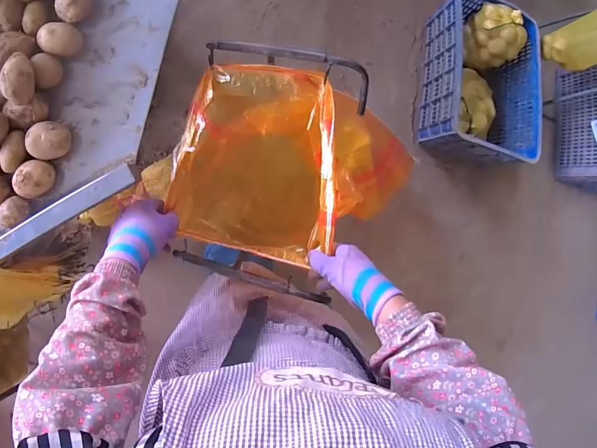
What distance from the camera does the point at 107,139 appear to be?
0.464 metres

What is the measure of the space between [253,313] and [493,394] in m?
0.344

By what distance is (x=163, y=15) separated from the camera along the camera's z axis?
445mm

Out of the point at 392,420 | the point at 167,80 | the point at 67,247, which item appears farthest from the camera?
the point at 167,80

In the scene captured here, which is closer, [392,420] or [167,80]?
[392,420]

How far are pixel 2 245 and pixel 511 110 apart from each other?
4.740 feet

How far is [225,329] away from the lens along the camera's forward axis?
53.7 cm

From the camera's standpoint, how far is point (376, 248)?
4.224ft

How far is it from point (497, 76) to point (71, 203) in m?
1.423

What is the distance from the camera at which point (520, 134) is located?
3.769ft

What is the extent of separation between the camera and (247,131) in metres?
0.598

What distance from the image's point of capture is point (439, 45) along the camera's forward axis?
1126 mm

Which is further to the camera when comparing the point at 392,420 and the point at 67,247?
the point at 67,247

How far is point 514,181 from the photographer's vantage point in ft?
4.631

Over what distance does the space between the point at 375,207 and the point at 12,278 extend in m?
0.694

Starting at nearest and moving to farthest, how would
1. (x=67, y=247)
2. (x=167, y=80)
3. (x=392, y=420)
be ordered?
(x=392, y=420) < (x=67, y=247) < (x=167, y=80)

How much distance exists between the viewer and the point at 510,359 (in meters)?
1.489

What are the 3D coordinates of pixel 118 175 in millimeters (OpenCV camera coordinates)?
(-211, -59, 426)

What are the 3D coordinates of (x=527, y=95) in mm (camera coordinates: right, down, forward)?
(787, -424, 1100)

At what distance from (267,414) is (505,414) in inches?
9.66

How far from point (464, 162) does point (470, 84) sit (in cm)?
28.2

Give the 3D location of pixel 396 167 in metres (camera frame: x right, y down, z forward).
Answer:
(0.239, -0.135, 0.915)
